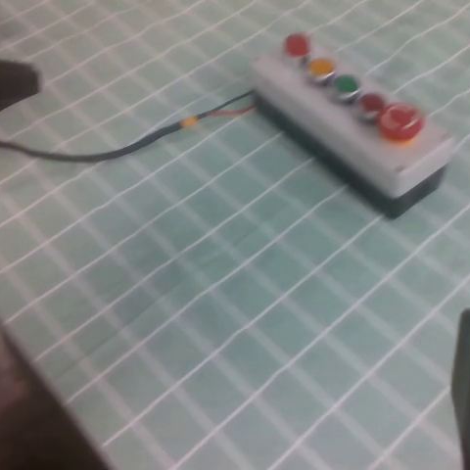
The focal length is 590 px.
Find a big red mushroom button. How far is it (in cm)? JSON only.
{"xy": [400, 119], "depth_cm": 50.3}
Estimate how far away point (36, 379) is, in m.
0.470
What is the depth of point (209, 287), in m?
0.511
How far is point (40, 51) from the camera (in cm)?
70.7
